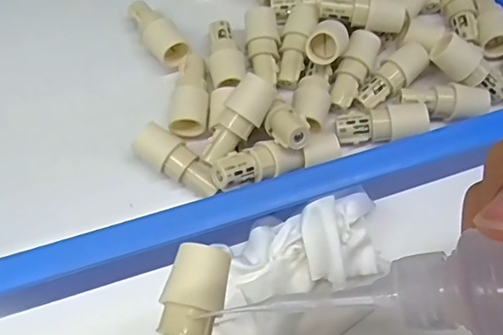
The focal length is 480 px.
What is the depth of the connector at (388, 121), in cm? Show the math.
Edges: (336, 132), (429, 115)
Real span ≈ 5.7 cm
Span in pixels = sqrt((429 - 336)^2 + (132 - 115)^2) = 95 px
Distance from the camera = focal length * real span / span in pixels = 480 * 5.7 / 95 = 28.8 cm
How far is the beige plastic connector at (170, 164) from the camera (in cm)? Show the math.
Edges: (134, 140), (218, 190)
Real span ≈ 5.6 cm
Span in pixels = sqrt((218 - 134)^2 + (190 - 140)^2) = 98 px
Distance from the camera = focal length * real span / span in pixels = 480 * 5.6 / 98 = 27.4 cm
